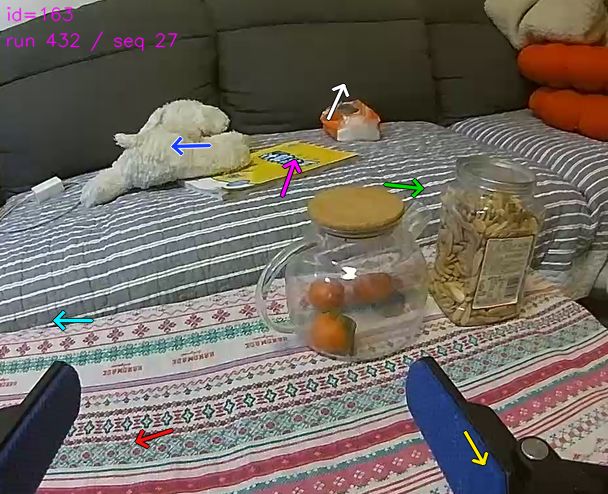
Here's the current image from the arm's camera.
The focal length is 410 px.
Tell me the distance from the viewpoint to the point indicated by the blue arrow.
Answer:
Roughly 61.5 cm.
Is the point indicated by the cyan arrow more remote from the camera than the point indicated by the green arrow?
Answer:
No.
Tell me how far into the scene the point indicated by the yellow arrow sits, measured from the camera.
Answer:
Roughly 6.9 cm.
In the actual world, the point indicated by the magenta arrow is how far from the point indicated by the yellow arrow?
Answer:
Roughly 62.2 cm.
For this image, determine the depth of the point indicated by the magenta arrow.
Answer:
Roughly 66.1 cm.
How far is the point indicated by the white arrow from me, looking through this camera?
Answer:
Roughly 94.0 cm.
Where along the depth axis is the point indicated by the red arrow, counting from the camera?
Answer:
Roughly 28.2 cm.
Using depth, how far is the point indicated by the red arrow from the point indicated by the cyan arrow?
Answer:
Roughly 22.0 cm.
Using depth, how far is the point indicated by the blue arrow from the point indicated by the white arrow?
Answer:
Roughly 50.6 cm.
